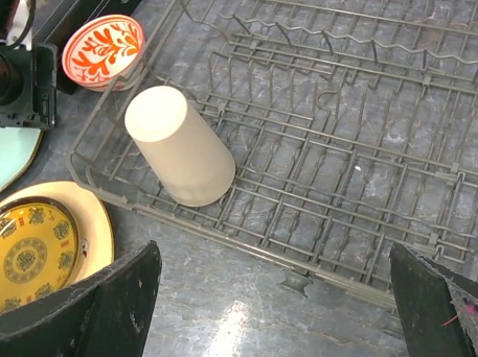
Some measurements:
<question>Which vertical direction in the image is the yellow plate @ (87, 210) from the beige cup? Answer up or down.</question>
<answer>down</answer>
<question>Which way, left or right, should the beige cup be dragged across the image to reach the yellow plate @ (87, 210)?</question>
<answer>left</answer>
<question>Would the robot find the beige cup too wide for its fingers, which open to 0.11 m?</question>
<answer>no</answer>
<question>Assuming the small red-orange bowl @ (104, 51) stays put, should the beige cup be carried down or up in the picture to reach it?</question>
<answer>up</answer>
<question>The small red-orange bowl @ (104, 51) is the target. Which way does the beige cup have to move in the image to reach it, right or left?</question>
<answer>left</answer>
